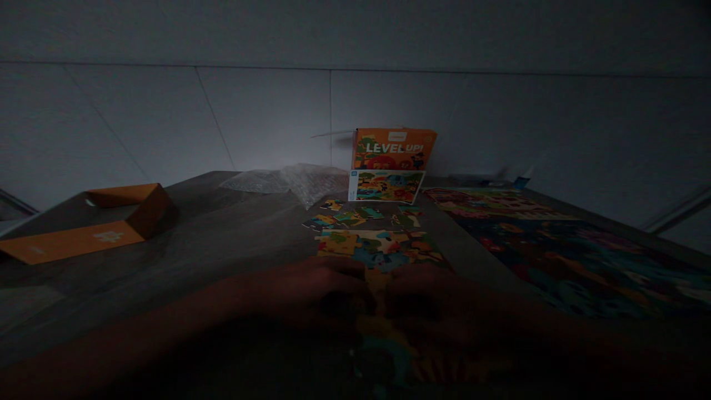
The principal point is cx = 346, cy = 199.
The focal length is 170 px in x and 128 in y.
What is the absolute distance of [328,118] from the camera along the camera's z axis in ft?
1.928

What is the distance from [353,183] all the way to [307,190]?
119 millimetres

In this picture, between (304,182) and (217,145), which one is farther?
(217,145)

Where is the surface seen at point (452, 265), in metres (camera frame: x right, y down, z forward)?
(0.162, 0.134, 0.262)

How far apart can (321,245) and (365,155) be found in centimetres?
31.6

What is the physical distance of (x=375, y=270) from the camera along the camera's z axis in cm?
25.0

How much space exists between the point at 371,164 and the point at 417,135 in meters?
0.143

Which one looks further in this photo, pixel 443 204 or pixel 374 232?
pixel 443 204

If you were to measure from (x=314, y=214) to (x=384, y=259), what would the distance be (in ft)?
0.667

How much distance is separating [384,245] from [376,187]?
0.687 ft

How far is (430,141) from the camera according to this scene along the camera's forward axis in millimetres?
434

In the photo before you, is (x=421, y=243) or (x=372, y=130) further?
(x=372, y=130)

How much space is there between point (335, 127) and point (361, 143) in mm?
241

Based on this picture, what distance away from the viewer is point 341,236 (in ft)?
1.053

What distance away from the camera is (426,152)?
1.475 feet

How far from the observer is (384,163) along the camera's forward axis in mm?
468

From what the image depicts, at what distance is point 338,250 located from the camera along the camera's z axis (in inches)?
11.22

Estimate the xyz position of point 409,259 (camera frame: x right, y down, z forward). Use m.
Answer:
(0.100, 0.126, 0.272)

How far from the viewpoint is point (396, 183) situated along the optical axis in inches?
17.05

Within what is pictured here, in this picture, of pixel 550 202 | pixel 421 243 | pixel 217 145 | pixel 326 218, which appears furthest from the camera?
pixel 217 145

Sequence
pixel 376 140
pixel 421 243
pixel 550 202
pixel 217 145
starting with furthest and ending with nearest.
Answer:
pixel 217 145
pixel 550 202
pixel 376 140
pixel 421 243

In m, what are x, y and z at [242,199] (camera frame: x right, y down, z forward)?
(-0.292, 0.002, 0.482)

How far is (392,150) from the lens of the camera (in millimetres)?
446
